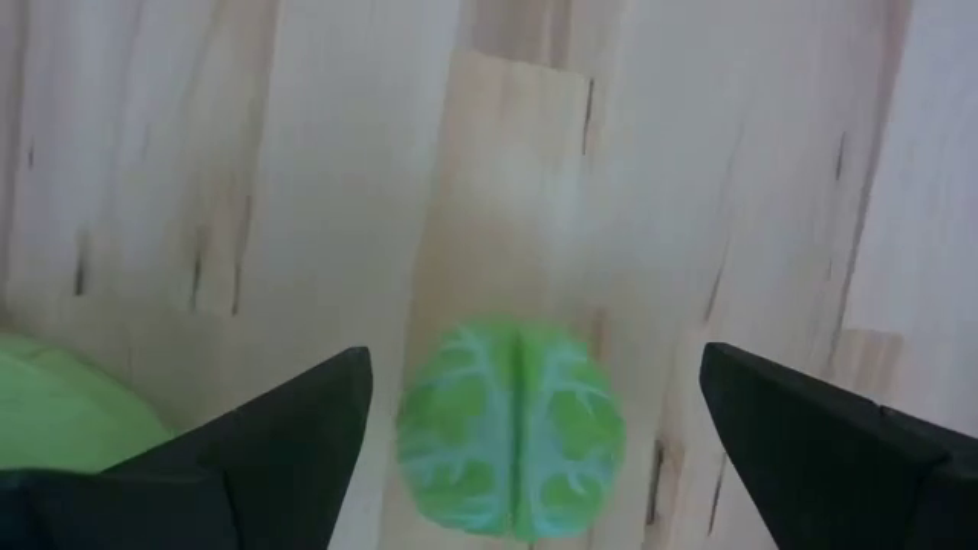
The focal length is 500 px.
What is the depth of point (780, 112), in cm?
14.3
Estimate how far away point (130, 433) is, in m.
0.102
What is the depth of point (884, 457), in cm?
6.2
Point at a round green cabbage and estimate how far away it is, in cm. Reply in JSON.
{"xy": [511, 427], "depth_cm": 10.1}
